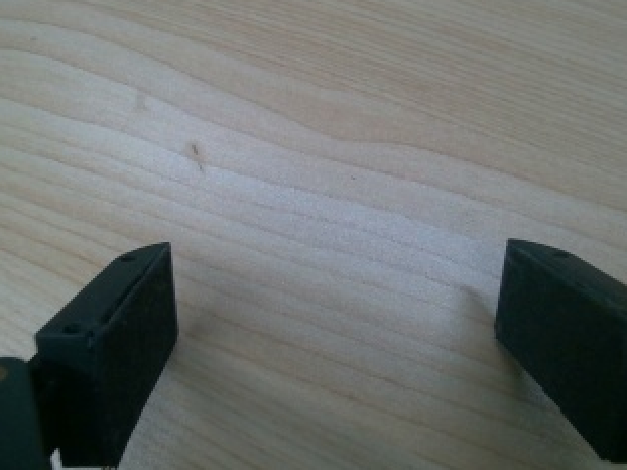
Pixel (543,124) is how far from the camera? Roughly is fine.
13 centimeters.
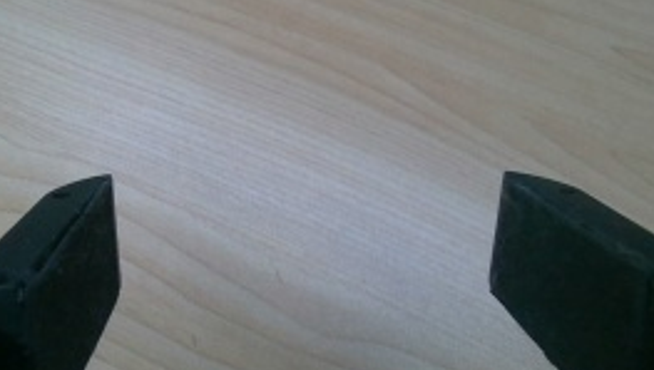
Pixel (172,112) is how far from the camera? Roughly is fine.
21 centimeters.
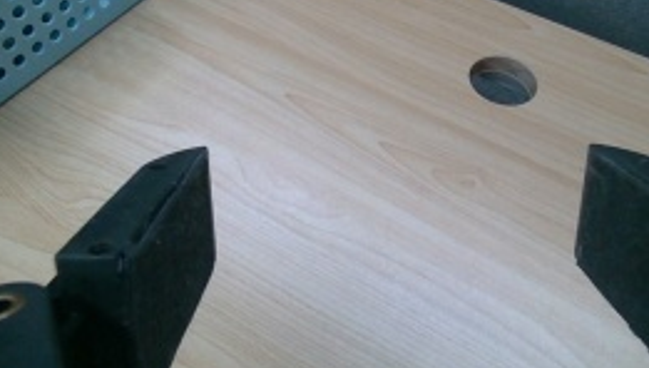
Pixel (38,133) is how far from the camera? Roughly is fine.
36 centimeters.
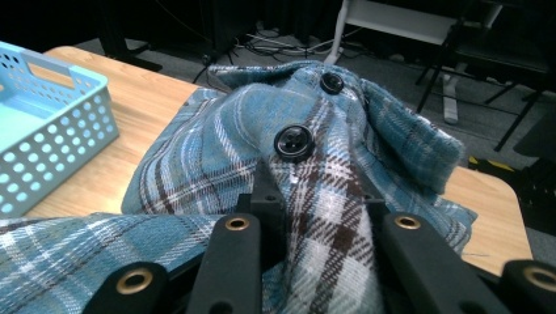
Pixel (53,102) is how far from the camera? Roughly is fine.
41 centimeters.
